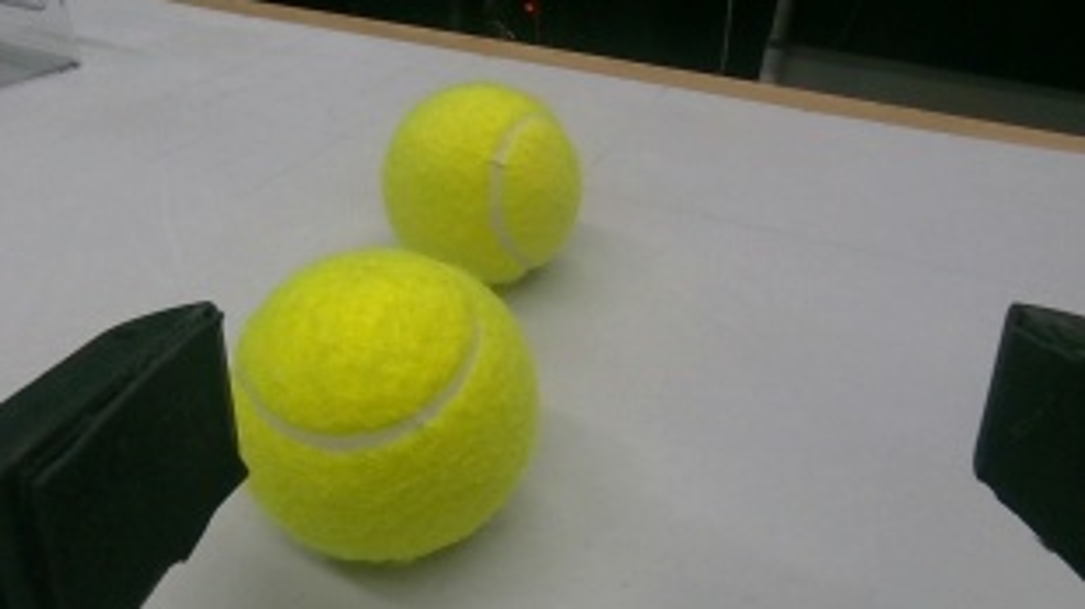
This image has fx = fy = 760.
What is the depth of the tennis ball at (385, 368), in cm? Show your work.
True size ≈ 6.0 cm
Edges: (385, 250), (385, 558)
Size in pixels = 558 - 250 = 308 px
Distance = focal length × true size / size in pixels = 760 × 6.0 / 308 = 14.8 cm
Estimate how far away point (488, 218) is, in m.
0.227
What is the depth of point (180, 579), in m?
0.167
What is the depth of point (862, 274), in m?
0.280
